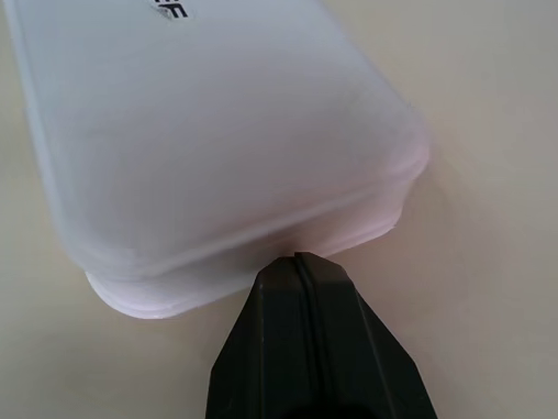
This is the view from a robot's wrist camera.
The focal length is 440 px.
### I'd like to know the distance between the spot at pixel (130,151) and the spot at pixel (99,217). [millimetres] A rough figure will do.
Roughly 16 mm.

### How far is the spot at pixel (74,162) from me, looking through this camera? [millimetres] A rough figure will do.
Around 86 mm.

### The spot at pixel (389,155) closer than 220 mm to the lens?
Yes.

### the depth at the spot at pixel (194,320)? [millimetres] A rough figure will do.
91 mm, roughly.

